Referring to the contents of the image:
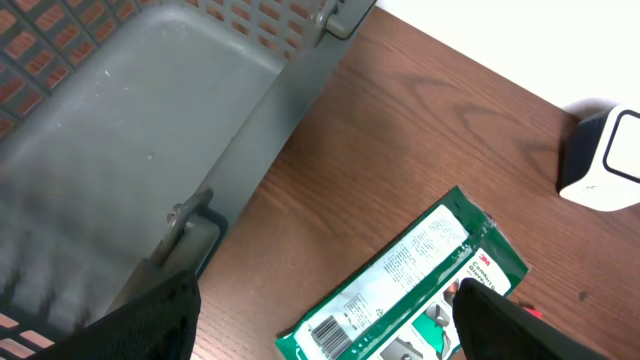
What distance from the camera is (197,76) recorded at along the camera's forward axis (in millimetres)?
396

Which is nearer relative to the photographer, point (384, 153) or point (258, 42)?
point (258, 42)

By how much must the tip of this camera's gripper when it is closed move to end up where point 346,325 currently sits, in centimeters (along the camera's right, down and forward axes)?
(2.6, 12.4, 25.5)

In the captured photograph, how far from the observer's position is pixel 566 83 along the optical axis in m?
0.476

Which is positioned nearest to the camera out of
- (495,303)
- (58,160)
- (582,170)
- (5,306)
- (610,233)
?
(495,303)

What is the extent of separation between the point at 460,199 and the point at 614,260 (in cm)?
24.3

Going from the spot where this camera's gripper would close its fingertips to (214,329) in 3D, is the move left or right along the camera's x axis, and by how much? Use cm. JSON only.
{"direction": "left", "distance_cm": 11.2}

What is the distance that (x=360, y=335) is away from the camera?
1.139 ft

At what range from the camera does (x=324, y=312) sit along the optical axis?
35.3 cm

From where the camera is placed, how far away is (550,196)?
0.463 meters

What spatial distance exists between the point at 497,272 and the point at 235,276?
1.023 ft

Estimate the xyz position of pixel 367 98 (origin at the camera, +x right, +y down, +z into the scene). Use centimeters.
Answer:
(6.2, -11.3, 45.4)

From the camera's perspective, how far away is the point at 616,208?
0.452m

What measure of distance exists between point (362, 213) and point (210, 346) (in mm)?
222

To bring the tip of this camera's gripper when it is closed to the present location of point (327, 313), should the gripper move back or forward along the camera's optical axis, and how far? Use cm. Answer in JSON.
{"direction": "forward", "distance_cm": 25.8}

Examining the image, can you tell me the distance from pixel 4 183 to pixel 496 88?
636 mm

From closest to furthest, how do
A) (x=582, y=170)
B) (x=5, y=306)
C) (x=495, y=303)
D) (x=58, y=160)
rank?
(x=495, y=303) < (x=5, y=306) < (x=58, y=160) < (x=582, y=170)

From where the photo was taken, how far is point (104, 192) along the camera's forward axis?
342 millimetres

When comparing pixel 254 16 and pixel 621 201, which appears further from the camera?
pixel 621 201

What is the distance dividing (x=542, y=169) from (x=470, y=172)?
0.121 m

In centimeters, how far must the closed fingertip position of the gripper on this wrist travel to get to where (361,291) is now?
28.9

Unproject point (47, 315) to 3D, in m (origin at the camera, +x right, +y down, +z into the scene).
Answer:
(-0.259, 0.128, 0.303)

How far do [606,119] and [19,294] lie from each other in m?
0.690

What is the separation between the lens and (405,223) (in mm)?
410

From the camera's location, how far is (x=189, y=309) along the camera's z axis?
0.098m

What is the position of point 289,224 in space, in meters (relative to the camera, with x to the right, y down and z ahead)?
(-0.039, 0.053, 0.383)

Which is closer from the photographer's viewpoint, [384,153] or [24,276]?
[24,276]
